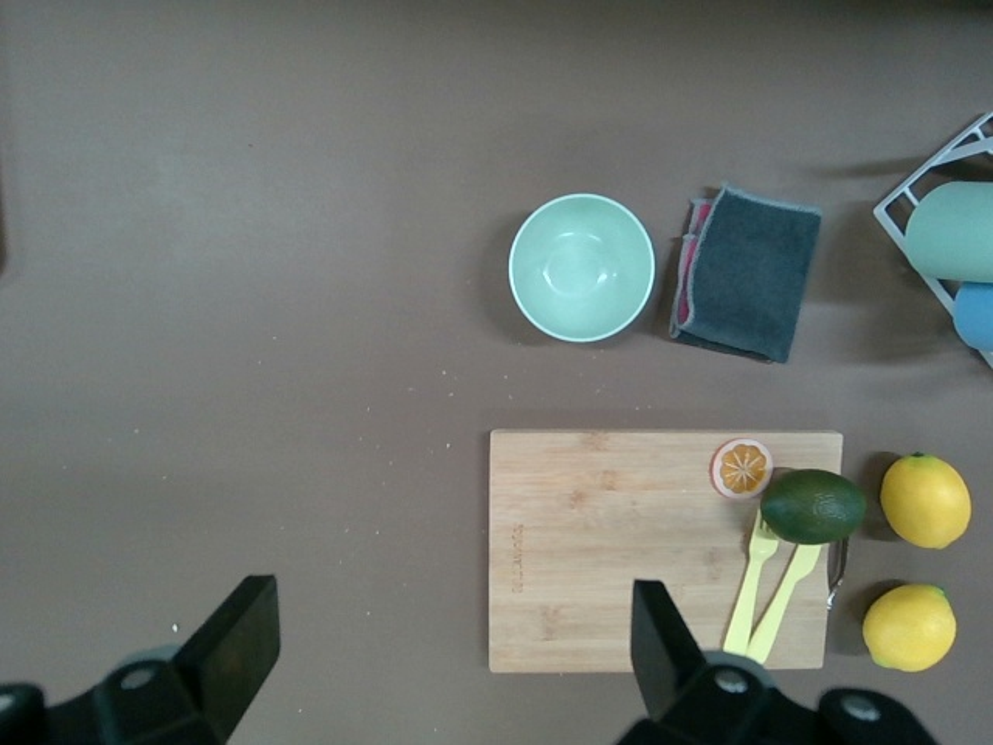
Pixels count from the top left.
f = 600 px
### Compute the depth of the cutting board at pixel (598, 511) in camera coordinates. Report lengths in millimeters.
561 millimeters

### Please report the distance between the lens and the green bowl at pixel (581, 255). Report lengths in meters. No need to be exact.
0.53 meters

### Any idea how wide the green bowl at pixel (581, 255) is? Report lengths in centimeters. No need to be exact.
12 centimeters

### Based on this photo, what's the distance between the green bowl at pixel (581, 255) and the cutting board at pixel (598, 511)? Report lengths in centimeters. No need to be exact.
24 centimeters

